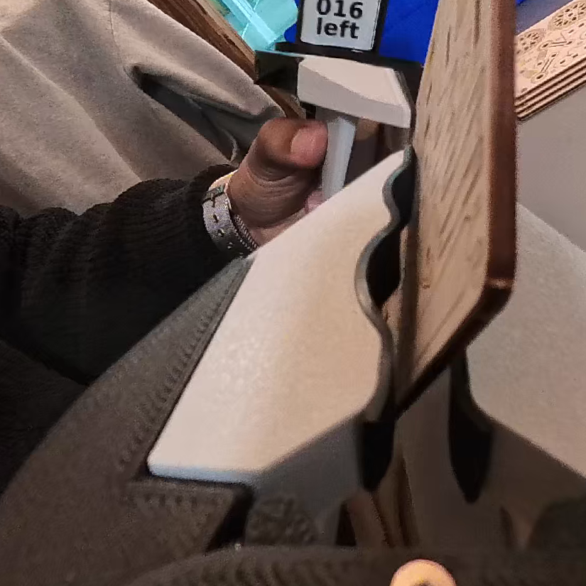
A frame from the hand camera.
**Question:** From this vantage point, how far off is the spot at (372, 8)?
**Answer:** The camera depth at the spot at (372, 8) is 27.9 centimeters.

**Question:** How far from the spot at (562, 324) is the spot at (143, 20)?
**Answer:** The distance separating the spot at (143, 20) and the spot at (562, 324) is roughly 113.9 centimeters.

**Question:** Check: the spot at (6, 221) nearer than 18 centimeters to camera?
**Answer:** No.

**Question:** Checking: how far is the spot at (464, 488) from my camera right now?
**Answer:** The camera depth at the spot at (464, 488) is 19.4 centimeters.

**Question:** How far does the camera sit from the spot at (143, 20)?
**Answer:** The spot at (143, 20) is at a depth of 105.6 centimeters.

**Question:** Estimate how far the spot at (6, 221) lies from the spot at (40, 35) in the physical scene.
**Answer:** distance from the spot at (40, 35) to the spot at (6, 221) is roughly 73.3 centimeters

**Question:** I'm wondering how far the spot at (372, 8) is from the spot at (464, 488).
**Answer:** A straight line from the spot at (464, 488) to the spot at (372, 8) would be 23.0 centimeters long.

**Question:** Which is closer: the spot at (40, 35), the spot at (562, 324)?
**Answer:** The nearer to the camera, of the spot at (40, 35) and the spot at (562, 324), is the spot at (562, 324).

